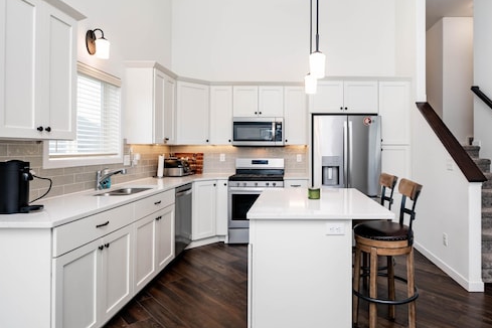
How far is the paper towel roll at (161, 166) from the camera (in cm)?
390.4
